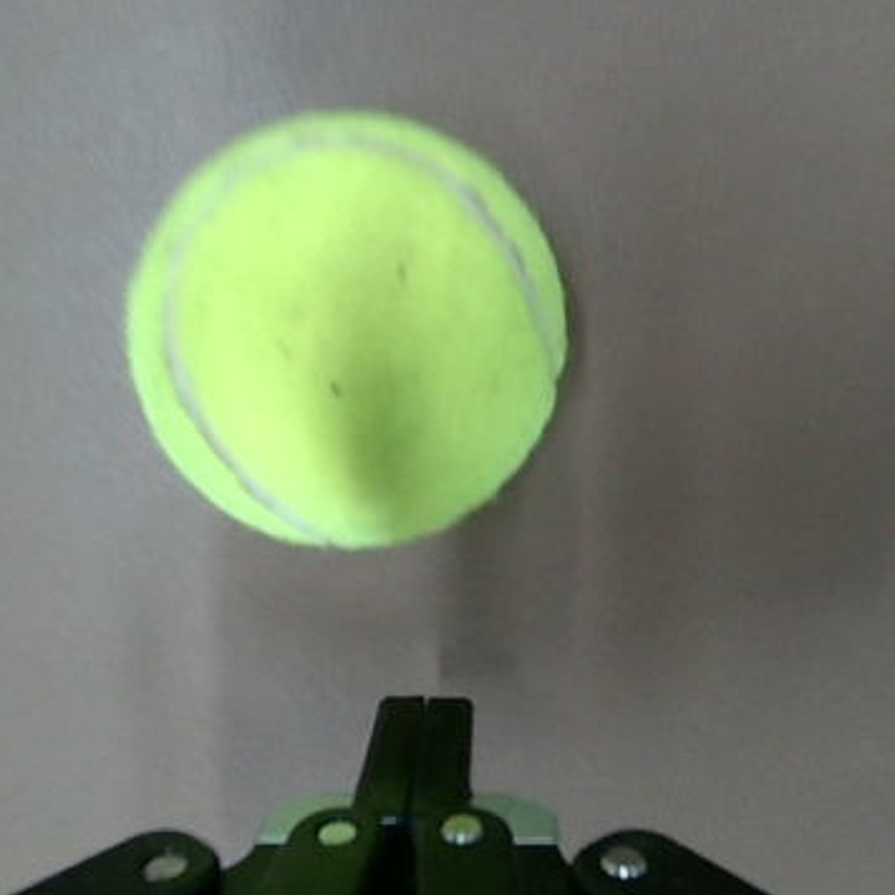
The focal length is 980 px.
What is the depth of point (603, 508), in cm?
18.5
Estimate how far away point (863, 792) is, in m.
0.193
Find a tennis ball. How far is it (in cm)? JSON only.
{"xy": [351, 303], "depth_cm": 12.7}
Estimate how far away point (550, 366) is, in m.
0.149
